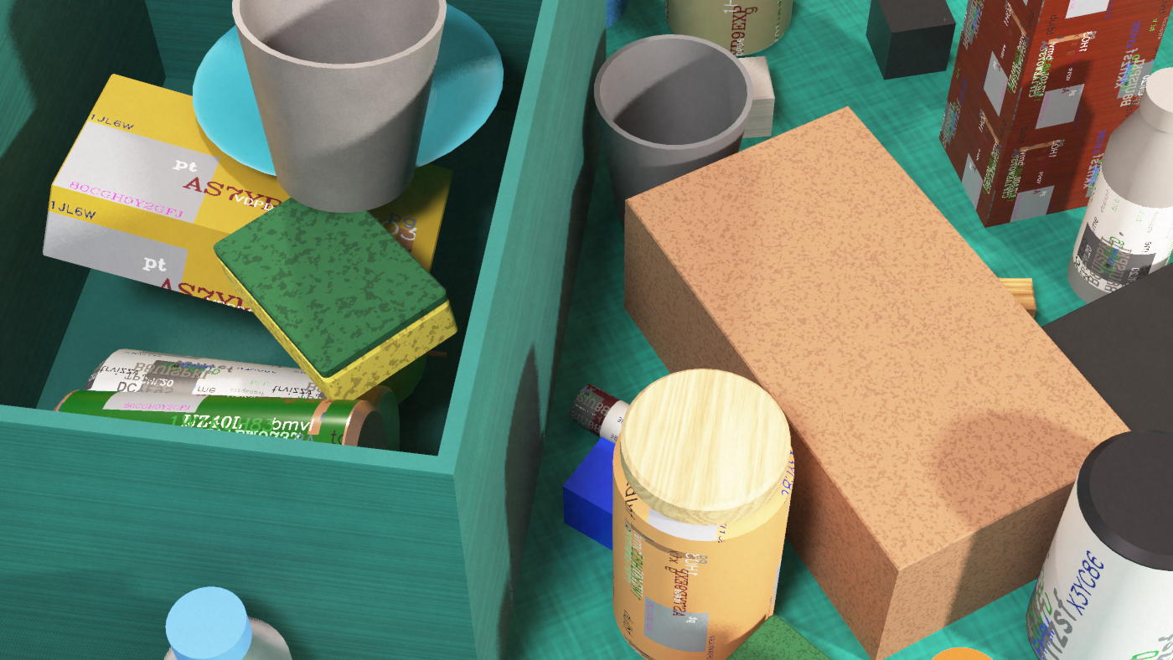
(1) From this vantage point, how far off is the jar located at (699, 514)?
A. 490 millimetres
B. 707 millimetres
Solution: B. 707 millimetres
(2) Give the depth of the sponge located at (337, 294) relative to the camera.
A. 516 millimetres
B. 767 millimetres
C. 347 millimetres
Solution: B. 767 millimetres
(3) Relative to the camera, is the box located at (870, 371) nearer than the cup located at (669, 110)?
A. Yes
B. No
Solution: A. Yes
(4) Pick the farther one: point (667, 404) or point (461, 457).
A. point (667, 404)
B. point (461, 457)
Solution: A. point (667, 404)
(5) Tell me the distance from the viewpoint to point (289, 186).
A. 794 millimetres
B. 1736 millimetres
Solution: A. 794 millimetres
(6) What's the camera depth reading for point (320, 88)?
A. 1252 millimetres
B. 733 millimetres
C. 2136 millimetres
D. 430 millimetres
Solution: B. 733 millimetres
(7) the depth at point (557, 196)?
A. 836 millimetres
B. 1455 millimetres
Solution: A. 836 millimetres
